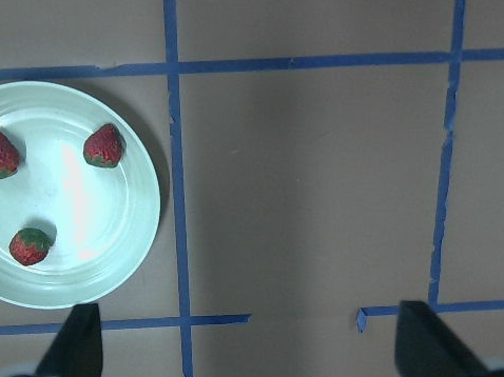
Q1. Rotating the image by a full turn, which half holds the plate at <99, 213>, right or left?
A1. left

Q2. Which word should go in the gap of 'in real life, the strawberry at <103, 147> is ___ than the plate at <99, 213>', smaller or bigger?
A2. smaller

